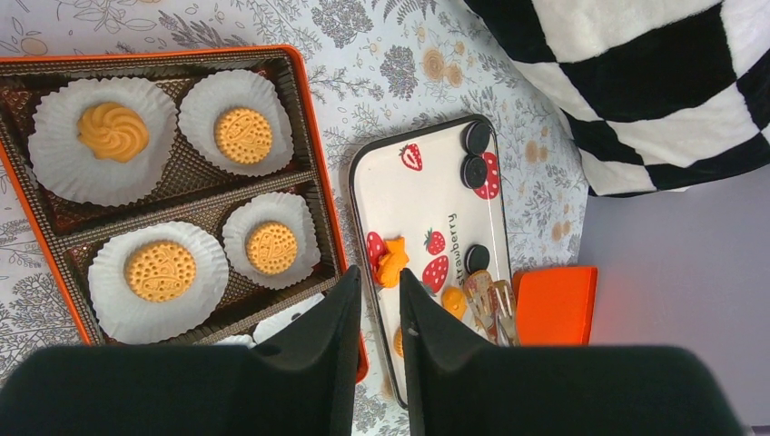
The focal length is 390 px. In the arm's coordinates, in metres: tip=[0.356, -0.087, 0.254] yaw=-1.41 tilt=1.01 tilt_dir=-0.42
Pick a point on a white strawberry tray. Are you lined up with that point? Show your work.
White strawberry tray: pixel (415, 203)
Spot straight below the gripper: (198, 225)
Offset right in the picture ≈ 0.258 m
Offset up in the picture ≈ 0.011 m
Picture right, in the arm's axes = (cos(yaw), sin(yaw)) = (cos(-1.41), sin(-1.41)) = (0.160, -0.987)
Picture up, in the arm's axes = (-sin(yaw), cos(yaw)) = (0.987, 0.160)
Move = offset right × picture right + offset up × picture up = 0.258 × (0.160, -0.987) + 0.011 × (0.987, 0.160) = (0.052, -0.253) m
Goal = tip + move = (0.356, -0.087) + (0.052, -0.253) = (0.408, -0.340) m
Length of the move = √(0.052² + (-0.253)²) = 0.258 m
Lined up (within 0.02 m)? 0.258 ≥ 0.02, so no
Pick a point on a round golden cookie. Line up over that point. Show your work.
Round golden cookie: pixel (162, 263)
Spot straight below the gripper: (198, 225)
Offset right in the picture ≈ -0.030 m
Offset up in the picture ≈ -0.029 m
Picture right, in the arm's axes = (cos(yaw), sin(yaw)) = (cos(-1.41), sin(-1.41)) = (0.160, -0.987)
Picture up, in the arm's axes = (-sin(yaw), cos(yaw)) = (0.987, 0.160)
Move = offset right × picture right + offset up × picture up = -0.030 × (0.160, -0.987) + (-0.029) × (0.987, 0.160) = (-0.033, 0.025) m
Goal = tip + move = (0.356, -0.087) + (-0.033, 0.025) = (0.323, -0.062) m
Length of the move = √((-0.033)² + 0.025²) = 0.041 m
Lined up already (within 0.02 m)? 0.041 ≥ 0.02, so no
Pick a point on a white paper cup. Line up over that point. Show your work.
White paper cup: pixel (105, 182)
Spot straight below the gripper: (198, 225)
Offset right in the picture ≈ -0.062 m
Offset up in the picture ≈ 0.035 m
Picture right, in the arm's axes = (cos(yaw), sin(yaw)) = (cos(-1.41), sin(-1.41)) = (0.160, -0.987)
Picture up, in the arm's axes = (-sin(yaw), cos(yaw)) = (0.987, 0.160)
Move = offset right × picture right + offset up × picture up = -0.062 × (0.160, -0.987) + 0.035 × (0.987, 0.160) = (0.025, 0.067) m
Goal = tip + move = (0.356, -0.087) + (0.025, 0.067) = (0.381, -0.020) m
Length of the move = √(0.025² + 0.067²) = 0.072 m
Lined up already (within 0.02 m)? 0.072 ≥ 0.02, so no
